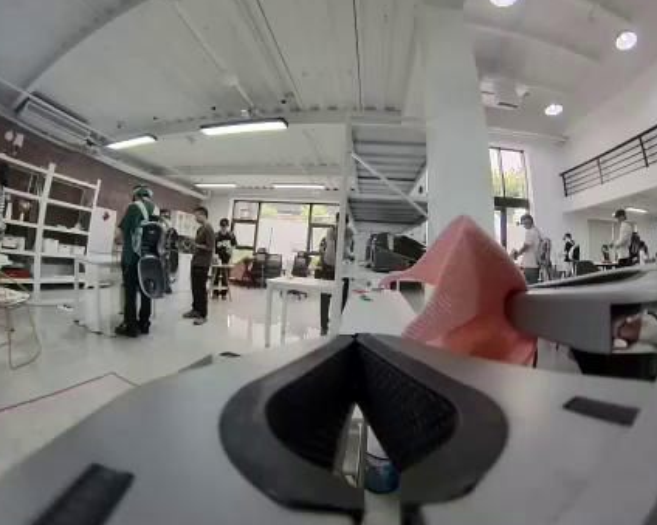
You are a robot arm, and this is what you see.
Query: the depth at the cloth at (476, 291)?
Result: 0.4ft
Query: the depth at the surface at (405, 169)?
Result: 5.7ft
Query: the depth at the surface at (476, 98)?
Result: 2.6ft
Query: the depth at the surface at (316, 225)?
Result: 15.3ft
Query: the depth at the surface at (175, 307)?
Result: 11.4ft
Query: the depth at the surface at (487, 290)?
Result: 0.4ft
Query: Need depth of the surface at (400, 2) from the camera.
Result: 3.2ft
